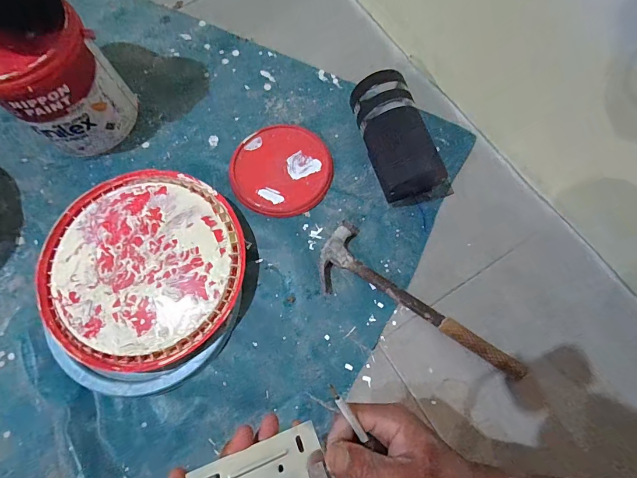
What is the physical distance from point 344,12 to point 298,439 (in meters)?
0.780

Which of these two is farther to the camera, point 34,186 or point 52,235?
point 34,186

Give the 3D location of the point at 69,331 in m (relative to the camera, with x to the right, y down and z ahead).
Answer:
(-0.370, 0.138, 0.516)

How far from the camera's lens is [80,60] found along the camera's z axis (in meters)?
0.522

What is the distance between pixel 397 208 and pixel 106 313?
0.487 m

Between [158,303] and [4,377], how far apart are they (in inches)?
10.14

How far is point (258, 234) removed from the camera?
59.0 cm

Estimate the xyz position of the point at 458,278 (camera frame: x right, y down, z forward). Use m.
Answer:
(0.226, 0.063, 0.559)

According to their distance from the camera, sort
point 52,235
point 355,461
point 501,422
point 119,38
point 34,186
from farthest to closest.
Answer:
1. point 119,38
2. point 34,186
3. point 52,235
4. point 501,422
5. point 355,461

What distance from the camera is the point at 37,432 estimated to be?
50.4 centimetres

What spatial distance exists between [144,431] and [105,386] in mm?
88

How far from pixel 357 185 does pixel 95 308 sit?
1.501ft

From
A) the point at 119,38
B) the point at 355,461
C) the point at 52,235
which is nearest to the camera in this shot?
the point at 355,461

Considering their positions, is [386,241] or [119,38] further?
[119,38]

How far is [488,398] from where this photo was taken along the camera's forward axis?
1.640ft

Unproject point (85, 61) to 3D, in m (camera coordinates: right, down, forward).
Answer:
(-0.355, -0.271, 0.531)

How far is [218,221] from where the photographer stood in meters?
0.558

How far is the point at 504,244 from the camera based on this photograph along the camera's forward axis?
0.565m

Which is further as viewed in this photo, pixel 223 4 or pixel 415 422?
pixel 223 4

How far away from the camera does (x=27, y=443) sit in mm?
501

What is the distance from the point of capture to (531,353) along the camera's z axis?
0.521m

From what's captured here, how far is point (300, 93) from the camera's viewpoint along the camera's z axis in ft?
2.218

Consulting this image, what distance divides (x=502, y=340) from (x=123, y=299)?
578mm
